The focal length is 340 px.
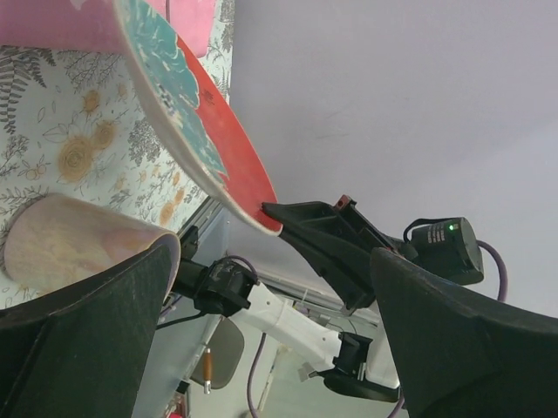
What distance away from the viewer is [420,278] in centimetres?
10.4

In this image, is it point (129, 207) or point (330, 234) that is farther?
point (129, 207)

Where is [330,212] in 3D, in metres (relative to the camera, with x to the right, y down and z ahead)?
(0.058, 0.000, 0.347)

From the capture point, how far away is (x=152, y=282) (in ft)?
0.424

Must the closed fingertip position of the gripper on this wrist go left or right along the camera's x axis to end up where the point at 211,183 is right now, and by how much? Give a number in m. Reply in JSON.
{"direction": "left", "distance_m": 0.035}

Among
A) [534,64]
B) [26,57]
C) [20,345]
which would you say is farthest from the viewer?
[534,64]

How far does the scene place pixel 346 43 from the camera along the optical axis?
0.566 metres

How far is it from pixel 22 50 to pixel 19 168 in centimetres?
8.8

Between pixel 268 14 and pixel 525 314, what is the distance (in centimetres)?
61.8

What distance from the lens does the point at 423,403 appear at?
9.7 cm

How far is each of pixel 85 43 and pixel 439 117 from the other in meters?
0.539

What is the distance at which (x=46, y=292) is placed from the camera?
0.938 feet

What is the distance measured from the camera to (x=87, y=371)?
0.085m

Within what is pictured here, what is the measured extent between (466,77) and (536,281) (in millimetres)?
459

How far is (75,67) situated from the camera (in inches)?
11.34

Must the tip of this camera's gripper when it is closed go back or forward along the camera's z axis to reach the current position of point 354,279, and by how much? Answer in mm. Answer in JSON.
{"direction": "forward", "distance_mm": 158}

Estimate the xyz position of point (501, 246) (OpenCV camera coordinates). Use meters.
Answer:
(0.462, 0.070, 0.681)

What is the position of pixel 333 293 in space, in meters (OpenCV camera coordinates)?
(0.159, 0.210, 0.888)

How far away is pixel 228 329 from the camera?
143.0 centimetres

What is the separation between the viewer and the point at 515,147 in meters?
0.572

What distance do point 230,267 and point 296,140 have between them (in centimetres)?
28.9

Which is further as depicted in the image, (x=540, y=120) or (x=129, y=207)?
(x=540, y=120)

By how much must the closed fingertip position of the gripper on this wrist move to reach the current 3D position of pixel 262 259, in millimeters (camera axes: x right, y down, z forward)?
(-24, 112, 784)

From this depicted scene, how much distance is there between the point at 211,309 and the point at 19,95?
40.0 cm

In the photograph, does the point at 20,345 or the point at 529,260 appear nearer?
the point at 20,345

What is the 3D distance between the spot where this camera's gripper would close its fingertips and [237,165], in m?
0.187

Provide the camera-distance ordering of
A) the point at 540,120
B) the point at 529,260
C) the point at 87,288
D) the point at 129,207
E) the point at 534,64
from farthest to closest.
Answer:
the point at 529,260
the point at 540,120
the point at 534,64
the point at 129,207
the point at 87,288
